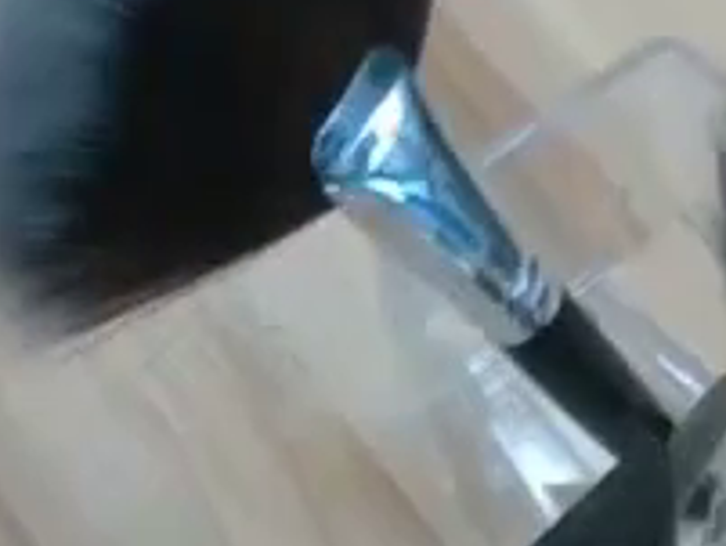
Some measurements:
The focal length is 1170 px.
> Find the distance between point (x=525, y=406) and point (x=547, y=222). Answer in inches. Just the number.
1.6
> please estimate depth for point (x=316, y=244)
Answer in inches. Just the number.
9.4
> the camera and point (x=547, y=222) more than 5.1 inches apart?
Yep.
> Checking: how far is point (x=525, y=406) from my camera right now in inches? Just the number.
8.8
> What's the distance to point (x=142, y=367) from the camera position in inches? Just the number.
9.1
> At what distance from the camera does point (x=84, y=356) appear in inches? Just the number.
9.2
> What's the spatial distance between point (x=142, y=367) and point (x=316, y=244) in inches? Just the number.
1.5
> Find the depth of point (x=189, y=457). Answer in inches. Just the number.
8.8
